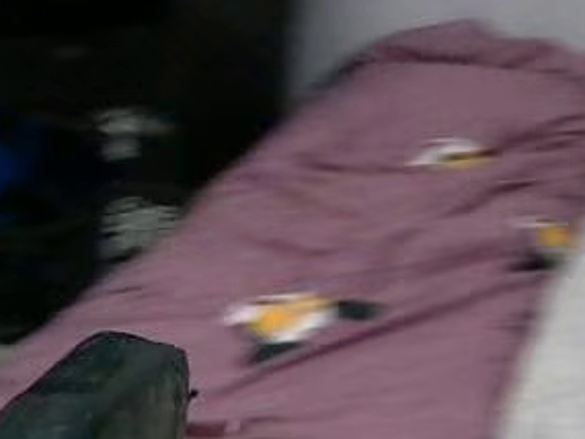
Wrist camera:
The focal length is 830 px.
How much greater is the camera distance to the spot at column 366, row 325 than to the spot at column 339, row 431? The spot at column 366, row 325 sits 12.7 centimetres further back.
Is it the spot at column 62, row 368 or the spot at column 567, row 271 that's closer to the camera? The spot at column 62, row 368 is closer to the camera.
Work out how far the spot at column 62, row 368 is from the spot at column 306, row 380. That's roughly 57.1 centimetres.
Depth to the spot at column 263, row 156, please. Close to 103.1 centimetres.
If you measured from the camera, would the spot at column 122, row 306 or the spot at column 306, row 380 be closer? Closer: the spot at column 306, row 380
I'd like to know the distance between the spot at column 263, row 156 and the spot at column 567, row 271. It's about 39.3 centimetres.
